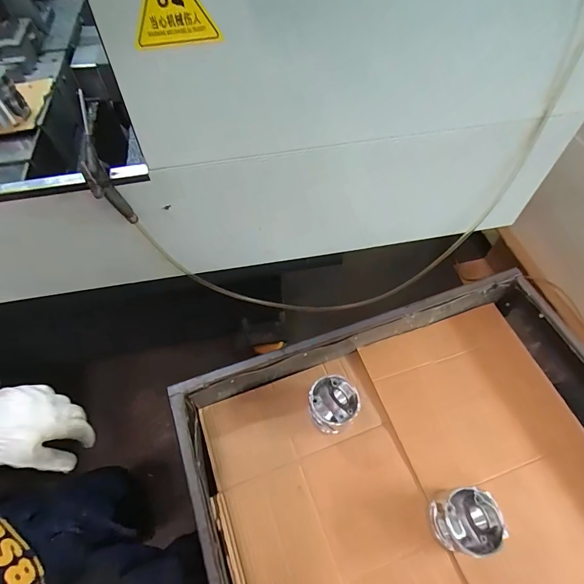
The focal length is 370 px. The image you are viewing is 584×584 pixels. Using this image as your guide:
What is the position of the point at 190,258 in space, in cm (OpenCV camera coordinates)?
(-21.5, -7.0, 77.8)

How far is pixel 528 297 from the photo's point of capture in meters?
0.786

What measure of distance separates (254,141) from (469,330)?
64.4 cm

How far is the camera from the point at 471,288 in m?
0.781

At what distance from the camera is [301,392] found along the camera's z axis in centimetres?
76.6

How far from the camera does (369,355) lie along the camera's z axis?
0.797 meters

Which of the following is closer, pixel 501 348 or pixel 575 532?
pixel 575 532

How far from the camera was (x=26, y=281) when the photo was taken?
75.5 centimetres

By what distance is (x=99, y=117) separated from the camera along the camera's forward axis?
98.3 cm

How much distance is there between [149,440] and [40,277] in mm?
777

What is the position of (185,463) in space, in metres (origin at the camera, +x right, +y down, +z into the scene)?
(-0.175, 0.284, 0.604)

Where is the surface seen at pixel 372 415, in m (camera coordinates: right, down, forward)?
(0.162, 0.249, 0.741)

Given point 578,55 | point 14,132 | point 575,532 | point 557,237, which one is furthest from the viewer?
point 557,237

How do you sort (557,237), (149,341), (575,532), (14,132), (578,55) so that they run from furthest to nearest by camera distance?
1. (149,341)
2. (557,237)
3. (14,132)
4. (575,532)
5. (578,55)

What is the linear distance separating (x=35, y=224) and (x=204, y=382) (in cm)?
41.0

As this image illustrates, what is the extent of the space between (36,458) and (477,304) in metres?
0.840

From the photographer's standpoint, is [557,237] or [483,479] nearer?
[483,479]

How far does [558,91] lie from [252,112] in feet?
1.763

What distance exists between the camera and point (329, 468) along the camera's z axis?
0.687m

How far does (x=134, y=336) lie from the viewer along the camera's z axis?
1382mm

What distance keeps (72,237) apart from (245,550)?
64.5 centimetres

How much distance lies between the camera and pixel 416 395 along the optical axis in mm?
761
